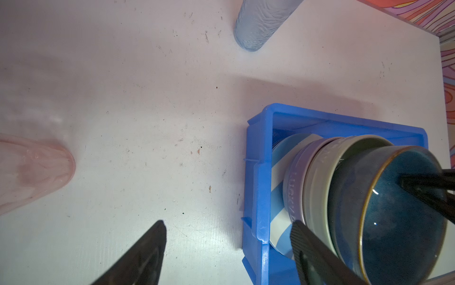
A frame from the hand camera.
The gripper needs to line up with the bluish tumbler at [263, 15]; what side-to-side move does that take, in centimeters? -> Right 5.4 cm.
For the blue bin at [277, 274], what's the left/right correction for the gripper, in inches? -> Right 2.9 in.
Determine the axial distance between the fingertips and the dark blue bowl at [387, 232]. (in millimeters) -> 70 mm.
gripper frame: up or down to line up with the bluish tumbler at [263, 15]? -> Up.
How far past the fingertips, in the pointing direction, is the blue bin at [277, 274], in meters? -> 0.065 m.
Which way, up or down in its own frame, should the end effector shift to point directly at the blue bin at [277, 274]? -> Down.
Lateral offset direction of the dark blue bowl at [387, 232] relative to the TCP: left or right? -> Right.
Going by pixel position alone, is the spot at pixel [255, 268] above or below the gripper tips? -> Below.
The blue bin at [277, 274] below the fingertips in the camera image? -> Yes.
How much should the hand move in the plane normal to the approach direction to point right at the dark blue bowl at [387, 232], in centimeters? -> Right 20.7 cm and down 10.4 cm.
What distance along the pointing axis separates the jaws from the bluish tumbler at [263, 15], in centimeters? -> 22.8 cm.
